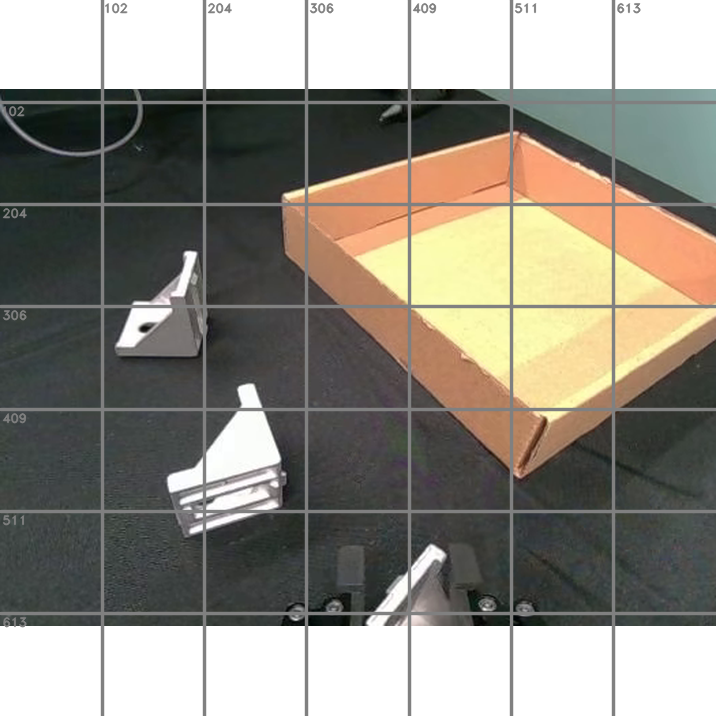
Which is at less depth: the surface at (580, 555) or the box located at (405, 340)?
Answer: The surface at (580, 555).
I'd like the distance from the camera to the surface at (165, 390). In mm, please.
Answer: 255 millimeters.
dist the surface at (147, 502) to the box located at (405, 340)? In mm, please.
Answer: 137 millimeters.
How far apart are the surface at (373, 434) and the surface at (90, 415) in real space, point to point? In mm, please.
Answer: 128 millimeters.
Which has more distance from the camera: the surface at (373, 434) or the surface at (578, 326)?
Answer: The surface at (578, 326).
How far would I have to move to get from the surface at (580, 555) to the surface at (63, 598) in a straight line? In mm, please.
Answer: 194 millimeters.
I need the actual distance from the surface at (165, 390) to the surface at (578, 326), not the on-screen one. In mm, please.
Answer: 227 millimeters.
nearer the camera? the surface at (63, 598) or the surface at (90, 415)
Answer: The surface at (63, 598).
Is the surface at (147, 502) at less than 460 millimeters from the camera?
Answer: Yes.
